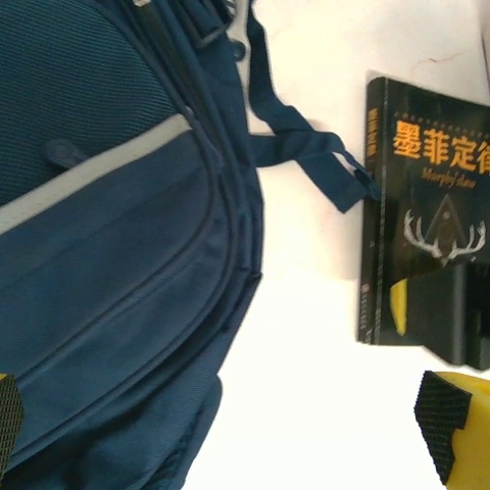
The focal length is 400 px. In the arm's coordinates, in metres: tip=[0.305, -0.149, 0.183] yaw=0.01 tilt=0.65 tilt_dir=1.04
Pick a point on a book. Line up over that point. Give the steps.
Book: at (437, 147)
Spot straight below the gripper: (135, 336)
Error right in the picture ≈ 0.251 m
Error up in the picture ≈ 0.134 m
Picture right, in the arm's axes = (cos(yaw), sin(yaw)) = (cos(0.01), sin(0.01)) = (1.000, 0.010)
Picture up, in the arm's axes = (-sin(yaw), cos(yaw)) = (-0.010, 1.000)
Move = error right * picture right + error up * picture up = 0.251 * (1.000, 0.010) + 0.134 * (-0.010, 1.000) = (0.250, 0.137) m
Goal = tip + move = (0.305, -0.149) + (0.250, 0.137) = (0.555, -0.012) m
Length of the move = sqrt(0.250^2 + 0.137^2) = 0.285 m
Lined up already (within 0.02 m)? 0.285 >= 0.02, so no
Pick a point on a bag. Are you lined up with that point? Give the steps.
Bag: at (74, 227)
Spot straight below the gripper: (135, 336)
Error right in the picture ≈ -0.030 m
Error up in the picture ≈ 0.051 m
Picture right, in the arm's axes = (cos(yaw), sin(yaw)) = (cos(0.01), sin(0.01)) = (1.000, 0.010)
Picture up, in the arm's axes = (-sin(yaw), cos(yaw)) = (-0.010, 1.000)
Move = error right * picture right + error up * picture up = -0.030 * (1.000, 0.010) + 0.051 * (-0.010, 1.000) = (-0.031, 0.051) m
Goal = tip + move = (0.305, -0.149) + (-0.031, 0.051) = (0.274, -0.098) m
Length of the move = sqrt((-0.031)^2 + 0.051^2) = 0.060 m
Lined up (within 0.02 m)? 0.060 >= 0.02, so no
